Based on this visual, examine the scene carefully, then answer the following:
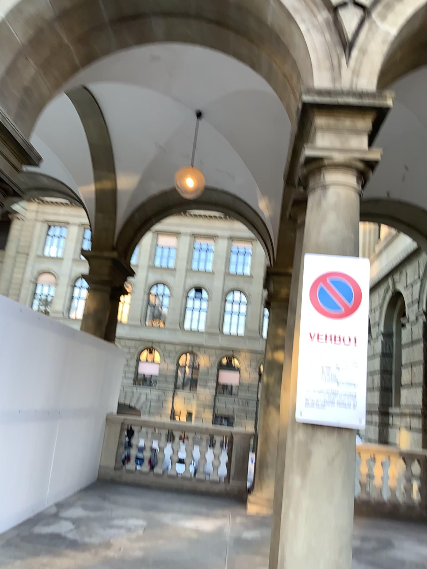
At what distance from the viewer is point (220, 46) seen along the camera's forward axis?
14.4 ft

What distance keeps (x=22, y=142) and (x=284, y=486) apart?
3528 mm

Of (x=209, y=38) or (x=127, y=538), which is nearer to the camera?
(x=209, y=38)

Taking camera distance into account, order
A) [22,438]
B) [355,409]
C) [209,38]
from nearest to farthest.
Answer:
[355,409]
[209,38]
[22,438]

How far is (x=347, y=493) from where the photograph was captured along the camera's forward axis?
2.63 meters

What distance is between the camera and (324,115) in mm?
3305

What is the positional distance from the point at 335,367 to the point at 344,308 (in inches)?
14.0

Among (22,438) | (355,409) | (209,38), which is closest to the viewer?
(355,409)

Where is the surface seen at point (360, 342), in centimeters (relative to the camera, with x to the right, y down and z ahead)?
(89, 38, 285)

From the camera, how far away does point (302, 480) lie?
272 centimetres

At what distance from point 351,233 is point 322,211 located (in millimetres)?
240

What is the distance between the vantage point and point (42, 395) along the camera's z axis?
493cm

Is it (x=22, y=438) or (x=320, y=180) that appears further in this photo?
(x=22, y=438)

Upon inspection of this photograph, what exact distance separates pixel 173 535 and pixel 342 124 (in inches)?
171

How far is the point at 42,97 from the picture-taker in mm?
4457

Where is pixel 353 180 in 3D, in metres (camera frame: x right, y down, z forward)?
(0.95, -0.66, 3.19)

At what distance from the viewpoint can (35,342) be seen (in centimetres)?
474

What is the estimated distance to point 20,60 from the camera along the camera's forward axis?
13.1ft

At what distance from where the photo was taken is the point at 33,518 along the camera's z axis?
4.83 meters

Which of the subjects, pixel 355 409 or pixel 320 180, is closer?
pixel 355 409

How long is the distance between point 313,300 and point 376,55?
187 cm

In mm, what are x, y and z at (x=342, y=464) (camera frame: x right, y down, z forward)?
(727, 1044, 2654)

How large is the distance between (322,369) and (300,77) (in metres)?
2.33
